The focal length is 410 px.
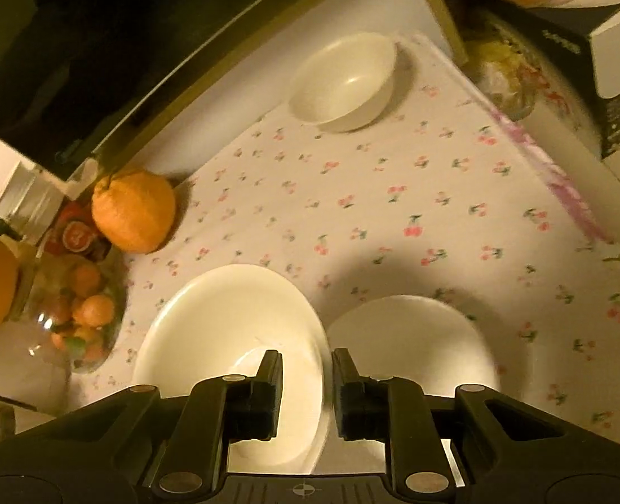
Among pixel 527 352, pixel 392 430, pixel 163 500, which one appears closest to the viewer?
pixel 163 500

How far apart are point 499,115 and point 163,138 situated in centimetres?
35.5

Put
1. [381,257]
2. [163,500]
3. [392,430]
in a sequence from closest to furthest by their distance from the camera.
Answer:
1. [163,500]
2. [392,430]
3. [381,257]

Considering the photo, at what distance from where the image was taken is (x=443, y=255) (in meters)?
0.256

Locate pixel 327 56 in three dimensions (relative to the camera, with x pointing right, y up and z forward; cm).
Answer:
(1.7, 18.4, 36.7)

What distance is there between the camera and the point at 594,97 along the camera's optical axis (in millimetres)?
409

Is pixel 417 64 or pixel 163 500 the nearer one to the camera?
pixel 163 500

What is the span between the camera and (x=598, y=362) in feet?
0.569

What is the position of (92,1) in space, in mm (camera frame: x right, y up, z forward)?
(-182, 211, 272)

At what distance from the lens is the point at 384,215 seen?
29.8 centimetres

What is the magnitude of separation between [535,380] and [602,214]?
1.378ft

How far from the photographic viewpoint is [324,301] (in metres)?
0.293

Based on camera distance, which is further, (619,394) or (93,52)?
(93,52)

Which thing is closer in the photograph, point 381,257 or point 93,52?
point 381,257

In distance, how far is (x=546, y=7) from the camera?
15.23 inches

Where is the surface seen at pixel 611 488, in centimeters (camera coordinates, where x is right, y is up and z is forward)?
(4.8, -3.7, 4.6)

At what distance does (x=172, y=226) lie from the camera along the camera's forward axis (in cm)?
44.8

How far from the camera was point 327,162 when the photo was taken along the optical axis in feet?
1.169

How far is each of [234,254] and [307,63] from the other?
19.3 centimetres

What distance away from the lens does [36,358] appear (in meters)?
0.414

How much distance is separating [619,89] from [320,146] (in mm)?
396

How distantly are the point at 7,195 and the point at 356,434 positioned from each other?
0.460 metres

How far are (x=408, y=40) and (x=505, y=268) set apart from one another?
0.838ft
